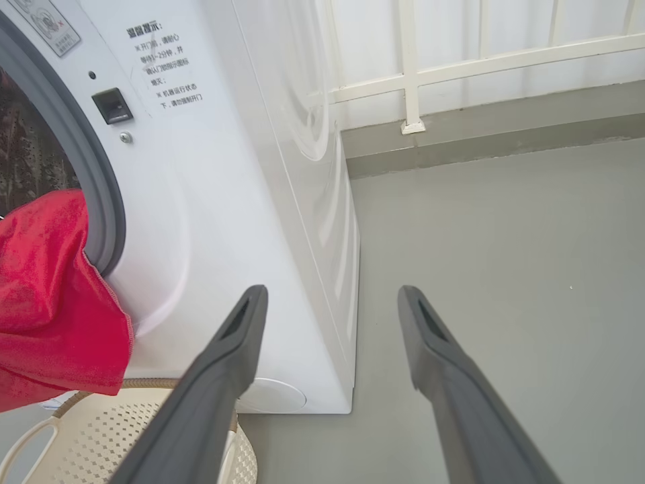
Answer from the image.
Q: Kindly provide the distance between the spot at pixel (30, 87) and the spot at pixel (608, 40). Answer in millimeters.
A: 1356
Q: Length of the straight line joining the spot at pixel (619, 97) and the spot at pixel (48, 360)? Answer in millimeters.
A: 1453
Q: How far is the spot at pixel (617, 70) from where the picture was taken? Answer in millimeters.
A: 1056
Q: Give the depth of the spot at pixel (269, 208) relative to the camera. Answer in millimeters.
A: 260
